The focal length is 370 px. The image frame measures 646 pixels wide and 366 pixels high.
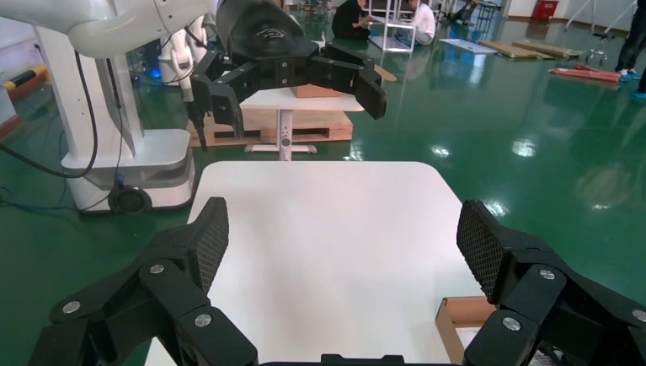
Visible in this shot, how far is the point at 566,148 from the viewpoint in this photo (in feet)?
9.20

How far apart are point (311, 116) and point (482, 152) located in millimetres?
1294

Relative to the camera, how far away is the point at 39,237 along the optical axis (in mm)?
1832

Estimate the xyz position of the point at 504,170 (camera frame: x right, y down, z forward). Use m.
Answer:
(1.252, -0.084, 2.522)

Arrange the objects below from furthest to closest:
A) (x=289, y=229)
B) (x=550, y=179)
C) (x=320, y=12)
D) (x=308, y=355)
(x=320, y=12) > (x=550, y=179) > (x=289, y=229) > (x=308, y=355)

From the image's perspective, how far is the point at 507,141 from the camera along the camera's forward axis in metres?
2.88

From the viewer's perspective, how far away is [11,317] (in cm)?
144.4

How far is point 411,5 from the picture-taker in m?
4.73

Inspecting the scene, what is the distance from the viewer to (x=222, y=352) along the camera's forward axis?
0.246ft

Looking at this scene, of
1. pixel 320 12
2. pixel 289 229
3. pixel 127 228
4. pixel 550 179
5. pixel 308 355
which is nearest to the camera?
pixel 308 355

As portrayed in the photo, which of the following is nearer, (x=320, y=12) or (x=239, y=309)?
(x=239, y=309)

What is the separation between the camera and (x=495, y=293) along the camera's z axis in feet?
0.41

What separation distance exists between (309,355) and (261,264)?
0.625 feet

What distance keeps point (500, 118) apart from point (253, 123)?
2.15m

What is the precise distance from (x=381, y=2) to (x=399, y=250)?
4731mm

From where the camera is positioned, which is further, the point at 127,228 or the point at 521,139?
the point at 521,139

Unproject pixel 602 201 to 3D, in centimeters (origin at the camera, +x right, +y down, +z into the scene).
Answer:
(172.3, 11.7, 224.1)

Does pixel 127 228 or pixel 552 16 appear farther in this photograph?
pixel 552 16

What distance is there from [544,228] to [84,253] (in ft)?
7.86

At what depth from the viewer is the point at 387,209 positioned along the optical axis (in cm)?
76.5

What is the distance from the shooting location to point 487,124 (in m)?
3.13

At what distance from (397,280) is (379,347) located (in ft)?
0.42

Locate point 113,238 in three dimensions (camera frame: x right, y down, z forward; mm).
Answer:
(-1050, 276, 1824)
